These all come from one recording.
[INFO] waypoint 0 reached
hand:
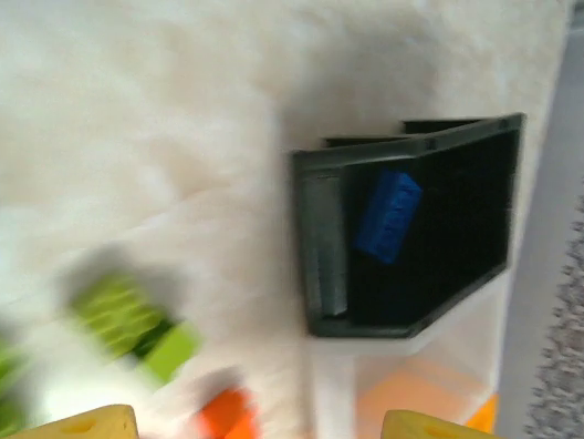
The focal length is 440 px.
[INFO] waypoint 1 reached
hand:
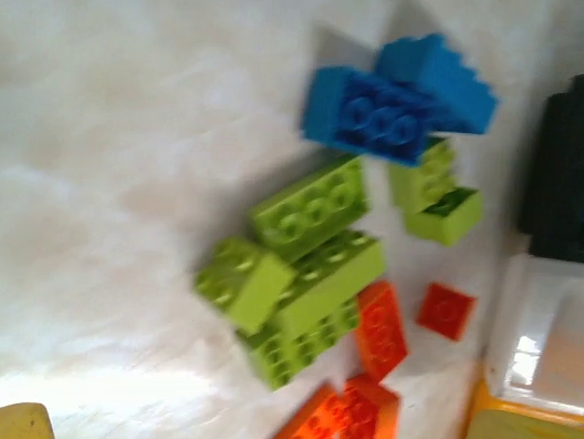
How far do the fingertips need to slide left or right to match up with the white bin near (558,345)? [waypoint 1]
Right by 0.287m

